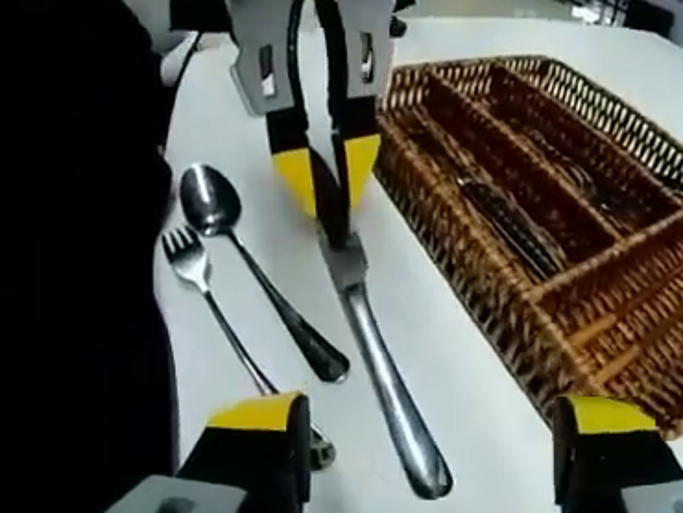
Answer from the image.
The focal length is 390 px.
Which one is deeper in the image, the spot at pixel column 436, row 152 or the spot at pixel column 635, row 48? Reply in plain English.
That's the spot at pixel column 635, row 48.

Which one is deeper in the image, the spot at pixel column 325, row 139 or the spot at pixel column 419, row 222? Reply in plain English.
That's the spot at pixel column 325, row 139.

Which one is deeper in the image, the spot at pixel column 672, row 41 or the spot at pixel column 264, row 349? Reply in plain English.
That's the spot at pixel column 672, row 41.

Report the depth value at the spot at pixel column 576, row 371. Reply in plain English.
13.7 centimetres from the camera.

